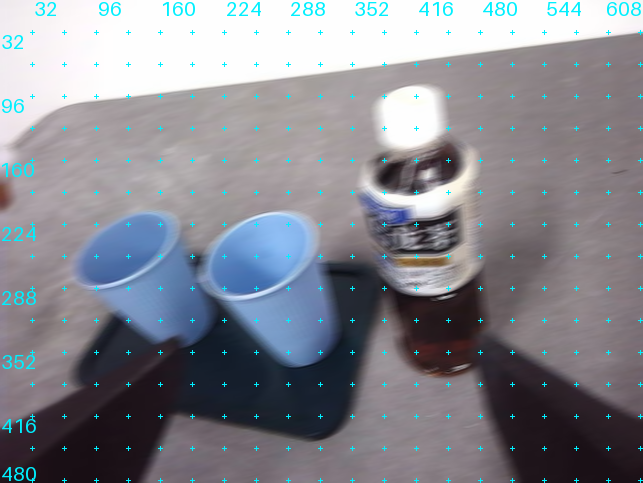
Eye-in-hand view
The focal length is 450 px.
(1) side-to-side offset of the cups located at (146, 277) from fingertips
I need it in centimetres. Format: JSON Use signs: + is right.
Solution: {"right_cm": -13.8}
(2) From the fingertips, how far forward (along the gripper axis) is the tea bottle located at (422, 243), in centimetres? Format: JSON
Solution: {"estimate_cm": 11.6}
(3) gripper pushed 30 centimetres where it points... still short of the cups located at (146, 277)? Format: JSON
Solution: {"estimate": false}
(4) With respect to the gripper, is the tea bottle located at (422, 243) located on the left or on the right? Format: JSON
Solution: {"estimate": "right"}
